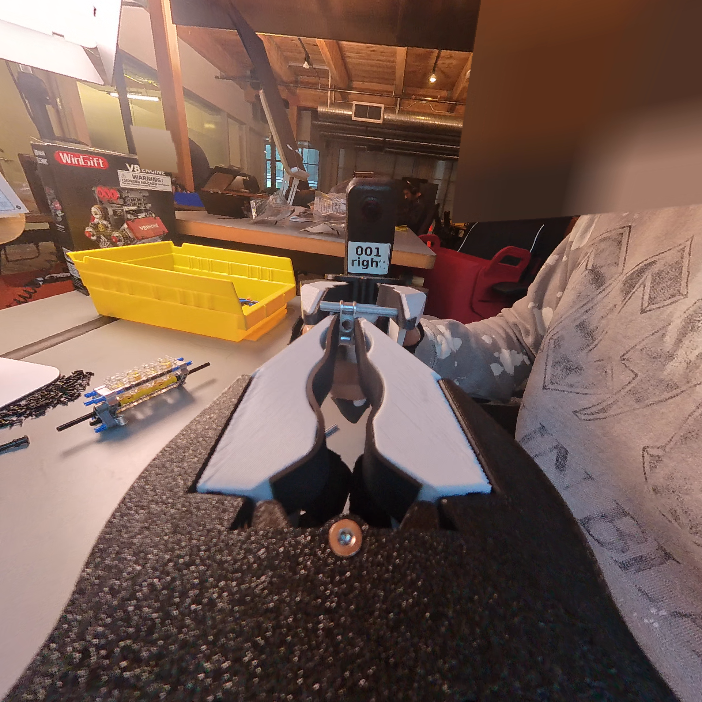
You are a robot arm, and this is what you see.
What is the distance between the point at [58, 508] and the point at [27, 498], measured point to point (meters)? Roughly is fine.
0.03 m.

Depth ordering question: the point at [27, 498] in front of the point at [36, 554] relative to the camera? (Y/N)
N.

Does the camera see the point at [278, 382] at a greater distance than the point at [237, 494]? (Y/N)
Y.

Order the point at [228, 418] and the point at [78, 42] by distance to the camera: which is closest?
The point at [228, 418].

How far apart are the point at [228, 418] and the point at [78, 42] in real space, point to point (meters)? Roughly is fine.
0.83 m.

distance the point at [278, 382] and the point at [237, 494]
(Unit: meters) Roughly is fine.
0.04 m.

